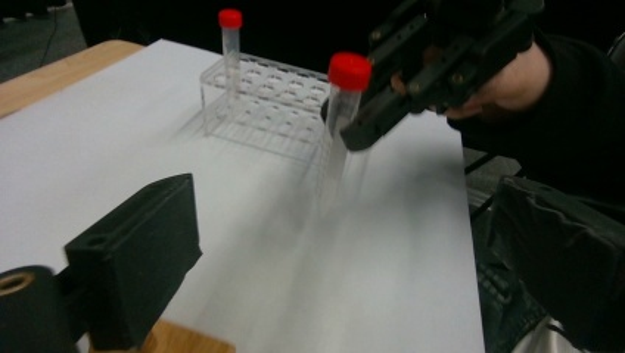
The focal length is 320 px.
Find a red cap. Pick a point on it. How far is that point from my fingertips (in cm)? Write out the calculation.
Where the fingertips would meet: at (339, 198), depth ≈ 11.4 cm
Red cap: at (350, 65), depth ≈ 15.8 cm
Ahead = object depth - fingertip depth = 15.8 - 11.4 = 4.4 cm
Right of the fingertips ≈ 0.9 cm
Down from the fingertips ≈ -6.3 cm
Distance = √(ahead² + right² + down²) = √(4.4² + 0.9² + (-6.3)²) = 7.7 cm
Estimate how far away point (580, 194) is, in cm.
33.0
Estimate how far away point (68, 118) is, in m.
0.354
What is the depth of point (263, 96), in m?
0.319
